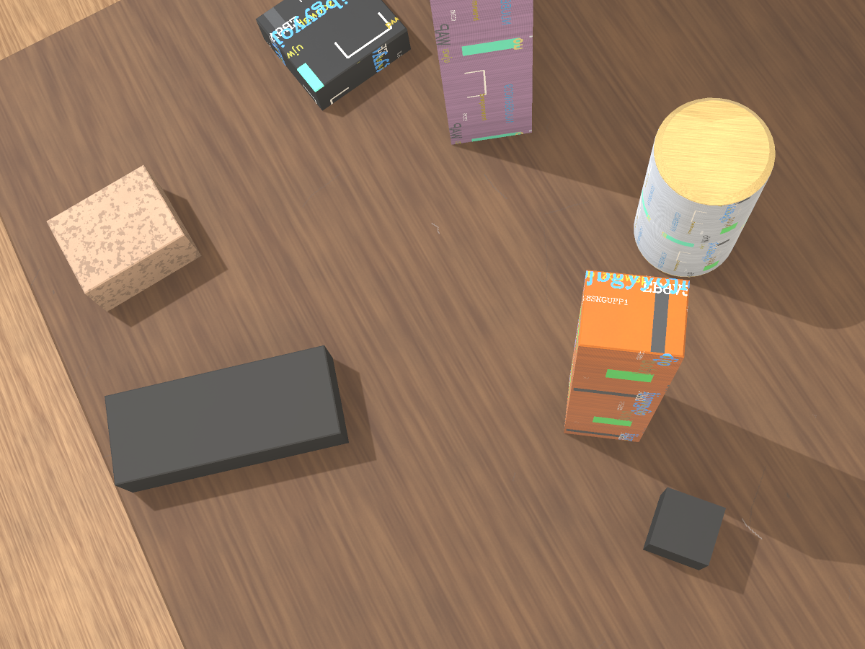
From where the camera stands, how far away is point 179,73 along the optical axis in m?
0.754

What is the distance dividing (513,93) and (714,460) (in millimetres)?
264

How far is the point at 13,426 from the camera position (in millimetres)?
1421

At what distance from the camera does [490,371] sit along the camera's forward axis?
0.665 metres

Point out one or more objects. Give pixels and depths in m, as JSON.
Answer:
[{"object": "can", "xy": [701, 184], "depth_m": 0.560}, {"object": "cube", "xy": [684, 528], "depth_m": 0.591}]

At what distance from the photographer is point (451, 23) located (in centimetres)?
58.0

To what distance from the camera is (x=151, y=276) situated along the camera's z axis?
69.4 cm

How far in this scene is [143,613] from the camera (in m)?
1.328

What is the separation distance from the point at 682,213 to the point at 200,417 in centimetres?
31.6

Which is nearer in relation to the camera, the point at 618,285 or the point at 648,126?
the point at 618,285

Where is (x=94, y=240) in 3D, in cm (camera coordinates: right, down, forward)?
(-22.2, -5.5, 67.6)

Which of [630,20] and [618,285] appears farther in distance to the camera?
[630,20]

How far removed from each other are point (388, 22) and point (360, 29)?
2.0 cm

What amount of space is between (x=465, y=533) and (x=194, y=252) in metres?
0.262

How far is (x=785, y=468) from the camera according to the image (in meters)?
0.630

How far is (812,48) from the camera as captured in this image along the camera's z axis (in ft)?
2.345

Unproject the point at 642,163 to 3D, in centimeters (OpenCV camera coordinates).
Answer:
(14.3, -11.0, 70.0)

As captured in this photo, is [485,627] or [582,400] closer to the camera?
[582,400]
